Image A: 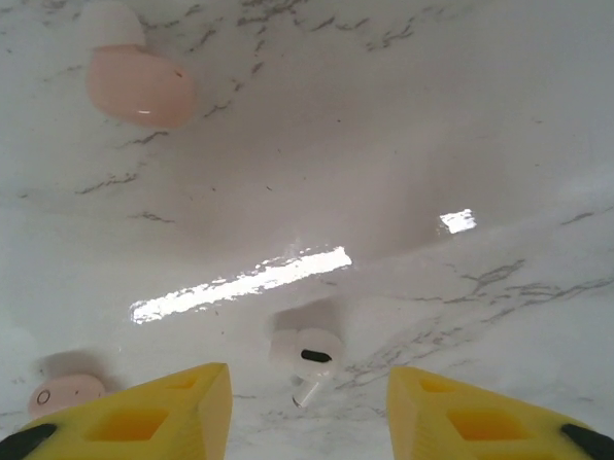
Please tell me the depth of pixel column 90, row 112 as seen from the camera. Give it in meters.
0.09
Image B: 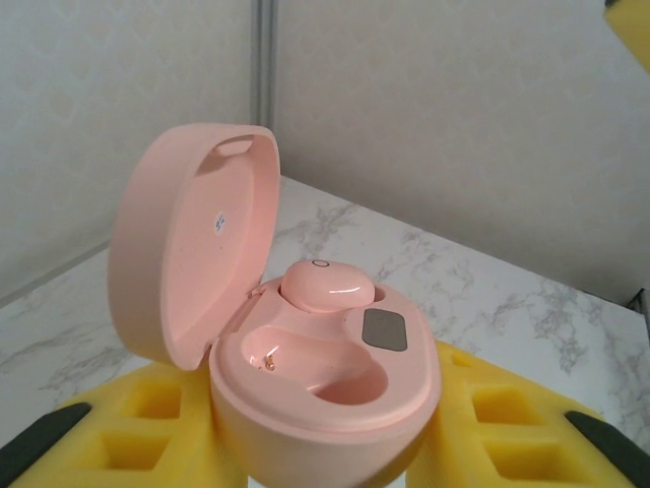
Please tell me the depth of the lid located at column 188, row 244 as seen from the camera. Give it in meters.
0.07
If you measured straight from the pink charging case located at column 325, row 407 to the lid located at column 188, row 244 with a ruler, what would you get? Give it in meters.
0.03
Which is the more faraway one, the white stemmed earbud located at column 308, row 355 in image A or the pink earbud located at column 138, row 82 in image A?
white stemmed earbud
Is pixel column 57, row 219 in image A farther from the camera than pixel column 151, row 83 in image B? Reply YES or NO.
NO
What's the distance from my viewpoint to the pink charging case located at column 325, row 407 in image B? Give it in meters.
0.05
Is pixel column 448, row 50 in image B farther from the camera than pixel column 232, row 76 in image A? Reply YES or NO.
YES
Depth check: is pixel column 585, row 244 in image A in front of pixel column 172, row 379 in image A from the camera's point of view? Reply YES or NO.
NO
